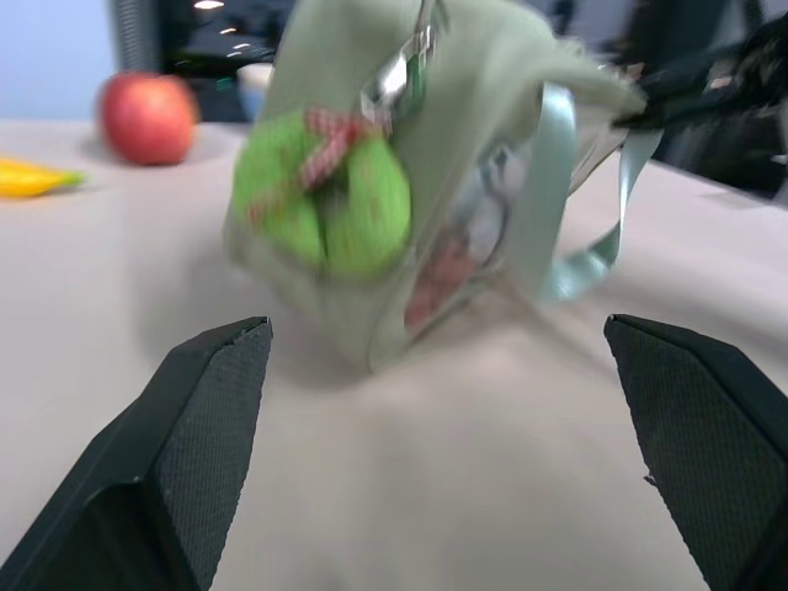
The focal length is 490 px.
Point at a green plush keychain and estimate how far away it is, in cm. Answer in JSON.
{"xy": [299, 154], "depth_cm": 15.9}
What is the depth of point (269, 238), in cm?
17.0
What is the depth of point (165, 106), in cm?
43.8
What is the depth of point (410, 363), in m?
0.250
